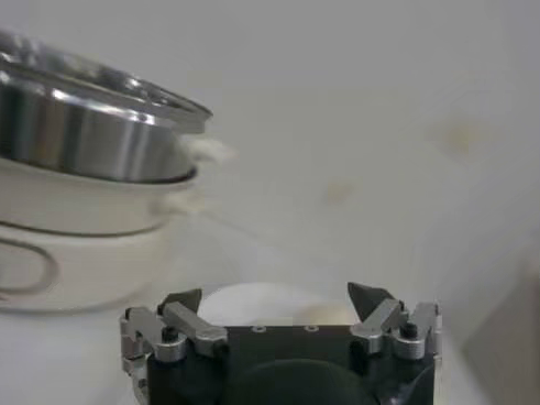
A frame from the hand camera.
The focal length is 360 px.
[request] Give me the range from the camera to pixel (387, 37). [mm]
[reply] approximately 615 mm
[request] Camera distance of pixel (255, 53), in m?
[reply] approximately 0.611 m
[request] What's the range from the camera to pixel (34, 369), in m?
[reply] approximately 0.274 m
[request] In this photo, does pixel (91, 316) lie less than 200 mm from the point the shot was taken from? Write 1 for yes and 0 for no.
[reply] 0
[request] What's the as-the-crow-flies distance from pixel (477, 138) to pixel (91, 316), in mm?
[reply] approximately 642 mm
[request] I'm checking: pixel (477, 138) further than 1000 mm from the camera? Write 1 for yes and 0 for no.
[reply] 0
